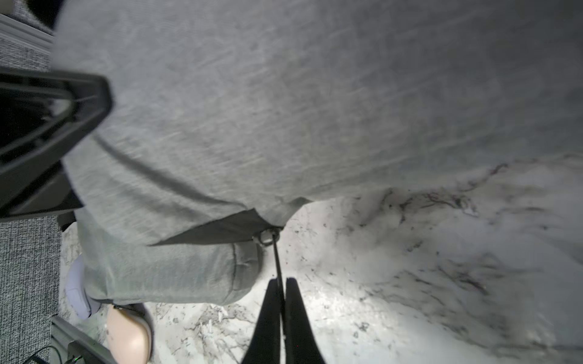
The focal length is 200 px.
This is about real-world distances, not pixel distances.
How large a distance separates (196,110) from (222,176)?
0.023 metres

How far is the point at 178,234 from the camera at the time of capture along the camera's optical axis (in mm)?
90

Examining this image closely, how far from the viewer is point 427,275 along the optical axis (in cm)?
10.9

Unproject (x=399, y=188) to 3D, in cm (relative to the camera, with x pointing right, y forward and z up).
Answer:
(6.6, 11.9, -0.5)

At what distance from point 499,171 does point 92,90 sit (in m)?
0.184

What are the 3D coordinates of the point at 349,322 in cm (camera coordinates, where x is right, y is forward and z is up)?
(4.0, 13.0, -8.5)

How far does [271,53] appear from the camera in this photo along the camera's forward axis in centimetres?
6.1

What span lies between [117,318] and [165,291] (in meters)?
0.148

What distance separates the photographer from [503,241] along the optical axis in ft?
0.310

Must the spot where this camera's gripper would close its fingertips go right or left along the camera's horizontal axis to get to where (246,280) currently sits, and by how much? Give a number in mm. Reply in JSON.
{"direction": "left", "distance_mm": 31}

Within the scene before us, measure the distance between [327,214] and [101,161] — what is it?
4.99 inches

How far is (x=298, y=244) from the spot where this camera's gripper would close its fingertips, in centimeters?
5.8

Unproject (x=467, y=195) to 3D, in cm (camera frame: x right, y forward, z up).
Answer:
(9.1, 10.2, -0.7)

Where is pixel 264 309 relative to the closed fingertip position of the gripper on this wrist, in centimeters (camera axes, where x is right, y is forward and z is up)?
(-0.9, -2.1, 0.7)

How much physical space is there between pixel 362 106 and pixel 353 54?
0.013 meters

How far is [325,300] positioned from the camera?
5.47 inches

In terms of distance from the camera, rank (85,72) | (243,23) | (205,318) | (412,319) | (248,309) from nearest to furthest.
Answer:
1. (243,23)
2. (85,72)
3. (412,319)
4. (248,309)
5. (205,318)

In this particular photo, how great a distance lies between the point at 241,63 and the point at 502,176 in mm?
124

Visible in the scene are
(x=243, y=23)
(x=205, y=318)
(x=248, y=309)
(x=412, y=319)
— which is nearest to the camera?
(x=243, y=23)

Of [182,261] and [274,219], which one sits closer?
[274,219]

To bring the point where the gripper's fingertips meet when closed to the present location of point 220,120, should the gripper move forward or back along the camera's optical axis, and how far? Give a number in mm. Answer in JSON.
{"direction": "back", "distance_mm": 28}

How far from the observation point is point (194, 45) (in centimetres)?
6.7

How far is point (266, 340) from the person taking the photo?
0.062 meters

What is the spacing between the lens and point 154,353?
9.75 inches

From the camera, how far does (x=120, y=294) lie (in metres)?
0.238

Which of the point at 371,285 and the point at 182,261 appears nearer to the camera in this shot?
the point at 371,285

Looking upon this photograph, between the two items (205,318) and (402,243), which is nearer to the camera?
(402,243)
